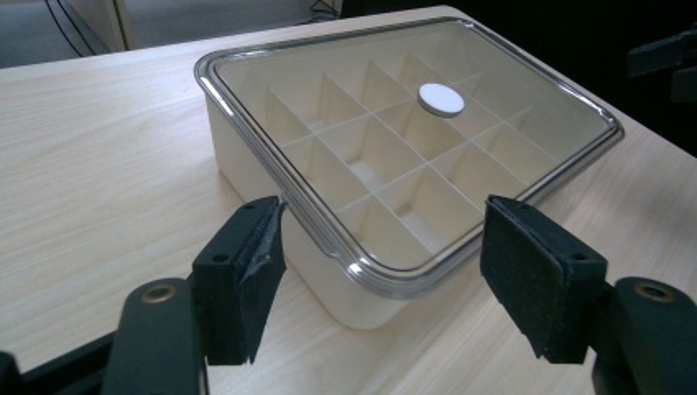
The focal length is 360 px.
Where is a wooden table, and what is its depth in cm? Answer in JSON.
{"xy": [101, 157], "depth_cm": 26.3}
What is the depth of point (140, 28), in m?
1.598
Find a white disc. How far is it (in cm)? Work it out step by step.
Location: (443, 99)
Endpoints: (418, 89), (461, 110)
Size in pixels = √((461 - 418)² + (110 - 89)²) = 48 px
True size ≈ 3.5 cm
Distance = focal length × true size / size in pixels = 360 × 3.5 / 48 = 26.2 cm
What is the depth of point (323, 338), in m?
0.216
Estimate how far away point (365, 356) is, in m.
0.216
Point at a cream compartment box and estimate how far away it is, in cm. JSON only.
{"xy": [272, 157], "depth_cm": 18.7}
